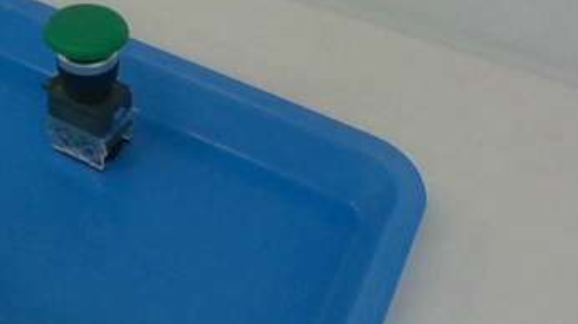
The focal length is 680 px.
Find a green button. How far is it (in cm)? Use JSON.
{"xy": [83, 32], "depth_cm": 29.4}
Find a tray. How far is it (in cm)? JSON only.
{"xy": [247, 229], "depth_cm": 32.9}
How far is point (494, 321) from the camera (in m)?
0.313
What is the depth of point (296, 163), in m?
0.349
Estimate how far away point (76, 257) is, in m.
0.309
